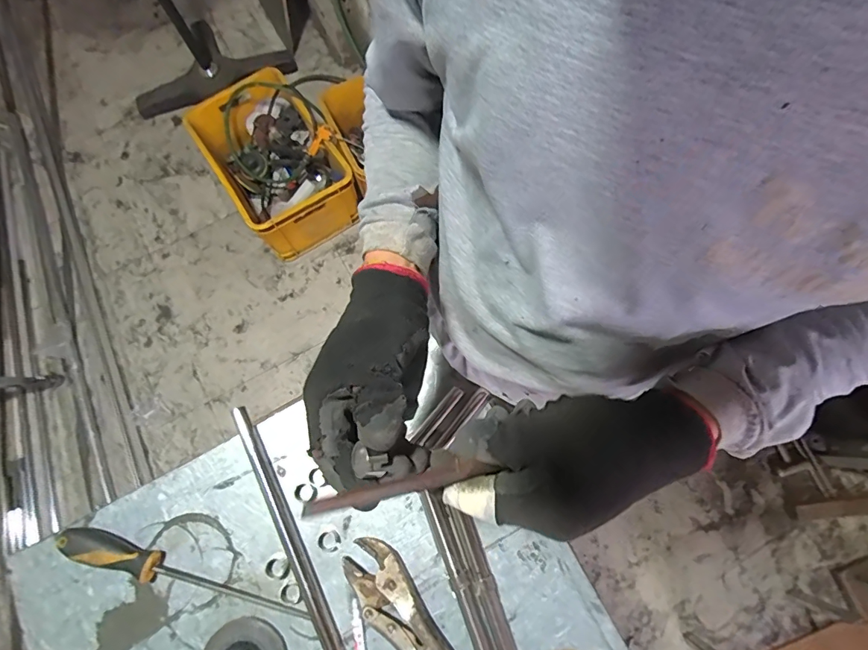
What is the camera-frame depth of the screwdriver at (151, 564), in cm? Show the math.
Edge pixels: (57, 535), (309, 616)
Real size across the view ≈ 30.2 cm
Size in the image = √((309 - 57)² + (616 - 535)²) = 265 px
Focal length ≈ 430 px
Depth = focal length × real size / size in the image = 430 × 30.2 / 265 = 49.0 cm
